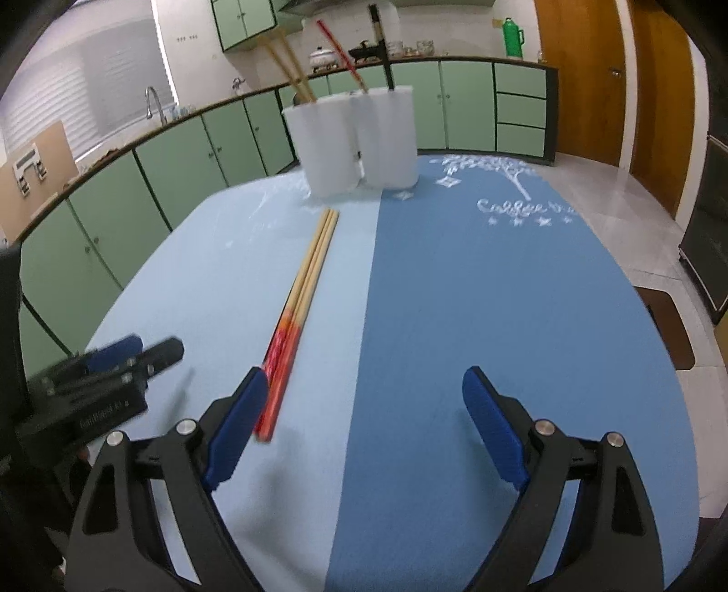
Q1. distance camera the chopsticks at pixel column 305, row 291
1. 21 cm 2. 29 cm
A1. 1. 21 cm

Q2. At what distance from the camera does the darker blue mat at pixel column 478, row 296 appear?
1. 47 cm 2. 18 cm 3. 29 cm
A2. 2. 18 cm

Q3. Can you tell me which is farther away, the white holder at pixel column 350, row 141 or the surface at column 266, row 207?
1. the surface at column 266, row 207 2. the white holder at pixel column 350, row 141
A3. 1. the surface at column 266, row 207

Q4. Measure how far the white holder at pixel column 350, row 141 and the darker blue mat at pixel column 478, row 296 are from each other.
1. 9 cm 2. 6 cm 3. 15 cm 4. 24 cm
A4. 4. 24 cm

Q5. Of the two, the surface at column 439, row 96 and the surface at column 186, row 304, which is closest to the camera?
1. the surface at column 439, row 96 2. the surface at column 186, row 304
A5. 2. the surface at column 186, row 304

